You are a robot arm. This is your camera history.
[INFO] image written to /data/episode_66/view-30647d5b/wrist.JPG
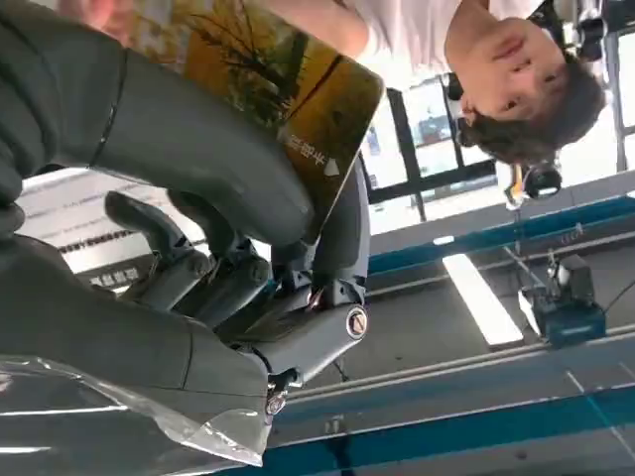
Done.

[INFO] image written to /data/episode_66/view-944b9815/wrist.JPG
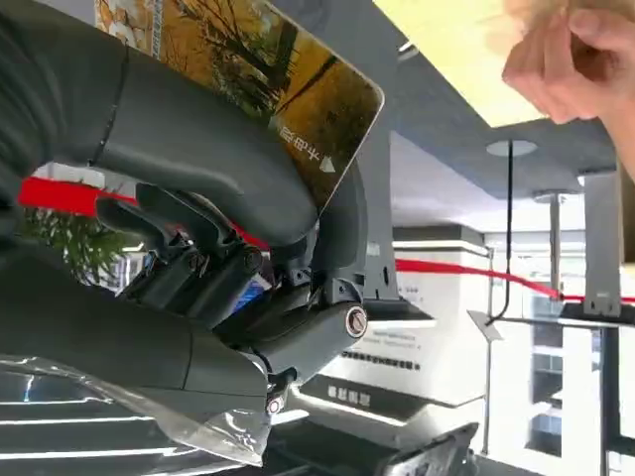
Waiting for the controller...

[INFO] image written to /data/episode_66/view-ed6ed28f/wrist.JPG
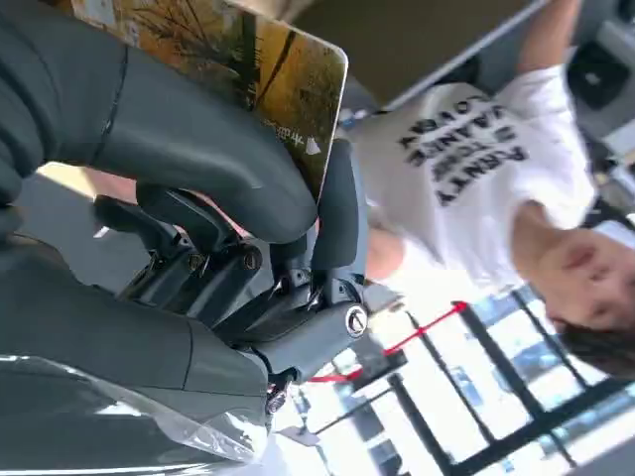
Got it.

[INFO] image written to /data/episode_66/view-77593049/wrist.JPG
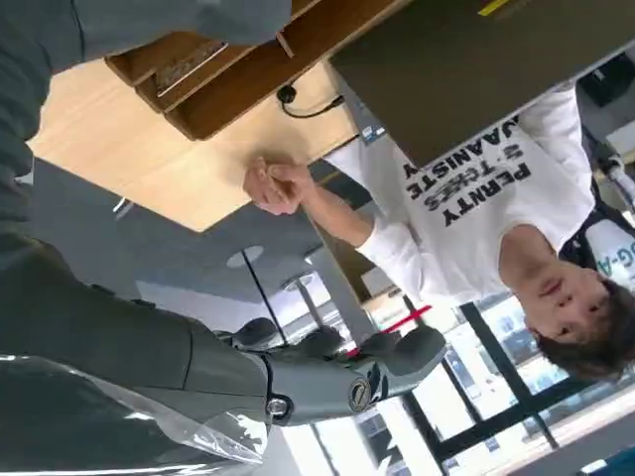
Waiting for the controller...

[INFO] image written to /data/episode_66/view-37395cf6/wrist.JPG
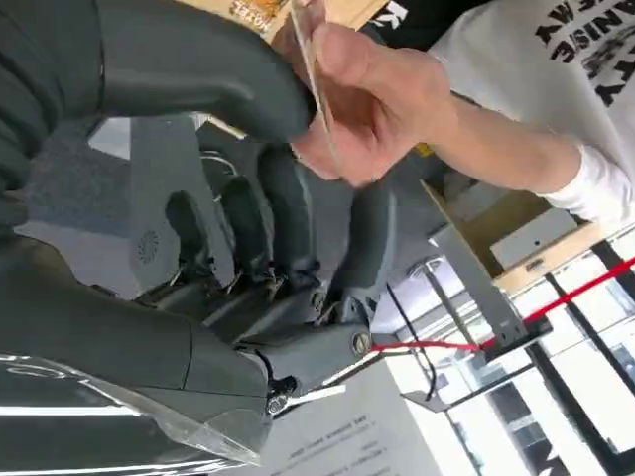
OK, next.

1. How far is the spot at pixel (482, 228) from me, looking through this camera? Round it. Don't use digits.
two hundred forty-one centimetres
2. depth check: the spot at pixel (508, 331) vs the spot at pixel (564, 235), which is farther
the spot at pixel (508, 331)
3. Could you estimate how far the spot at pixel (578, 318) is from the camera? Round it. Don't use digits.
four hundred two centimetres
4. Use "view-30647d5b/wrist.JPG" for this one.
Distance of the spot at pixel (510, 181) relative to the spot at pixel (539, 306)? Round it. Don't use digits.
sixty-four centimetres
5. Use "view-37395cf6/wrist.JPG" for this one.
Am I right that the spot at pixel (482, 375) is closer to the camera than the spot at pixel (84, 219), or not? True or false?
false
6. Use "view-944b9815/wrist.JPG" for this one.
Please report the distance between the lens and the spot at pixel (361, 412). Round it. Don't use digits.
four hundred ninety-one centimetres
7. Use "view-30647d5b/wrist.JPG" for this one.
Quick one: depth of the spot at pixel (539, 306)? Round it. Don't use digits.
two hundred one centimetres
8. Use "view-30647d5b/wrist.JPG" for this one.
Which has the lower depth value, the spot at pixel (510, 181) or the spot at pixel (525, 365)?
the spot at pixel (510, 181)
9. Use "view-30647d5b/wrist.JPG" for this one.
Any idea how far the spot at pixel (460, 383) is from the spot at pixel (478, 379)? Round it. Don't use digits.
nine centimetres
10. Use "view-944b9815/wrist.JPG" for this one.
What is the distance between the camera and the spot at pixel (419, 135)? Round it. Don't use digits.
two hundred forty-two centimetres
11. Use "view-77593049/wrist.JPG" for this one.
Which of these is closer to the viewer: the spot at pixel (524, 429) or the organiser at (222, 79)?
the organiser at (222, 79)
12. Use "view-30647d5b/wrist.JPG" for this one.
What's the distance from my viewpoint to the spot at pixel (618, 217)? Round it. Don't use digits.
three hundred thirty centimetres
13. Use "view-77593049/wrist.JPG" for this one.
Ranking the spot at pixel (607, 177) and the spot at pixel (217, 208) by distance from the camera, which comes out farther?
the spot at pixel (607, 177)
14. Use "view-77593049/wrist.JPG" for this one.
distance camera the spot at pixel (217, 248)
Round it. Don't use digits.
two hundred sixty-one centimetres
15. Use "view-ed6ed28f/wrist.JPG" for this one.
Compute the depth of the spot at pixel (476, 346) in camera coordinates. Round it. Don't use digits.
four hundred forty-three centimetres
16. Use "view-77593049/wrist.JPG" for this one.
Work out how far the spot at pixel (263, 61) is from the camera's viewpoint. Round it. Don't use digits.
thirty-two centimetres
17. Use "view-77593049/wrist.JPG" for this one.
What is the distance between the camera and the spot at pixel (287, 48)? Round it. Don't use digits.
thirty centimetres
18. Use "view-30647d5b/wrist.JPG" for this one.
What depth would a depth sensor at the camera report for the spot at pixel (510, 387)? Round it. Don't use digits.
two hundred fifteen centimetres
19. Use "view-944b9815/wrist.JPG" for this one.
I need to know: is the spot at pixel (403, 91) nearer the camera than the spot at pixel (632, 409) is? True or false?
true
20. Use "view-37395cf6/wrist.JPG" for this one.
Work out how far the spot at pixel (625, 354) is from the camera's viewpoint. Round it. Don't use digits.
three hundred seventy-eight centimetres
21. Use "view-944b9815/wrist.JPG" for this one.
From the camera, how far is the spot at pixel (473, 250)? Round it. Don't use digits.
four hundred seventy-five centimetres
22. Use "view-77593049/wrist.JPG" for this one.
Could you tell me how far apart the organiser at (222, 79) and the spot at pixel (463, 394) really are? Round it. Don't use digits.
four hundred eighty centimetres
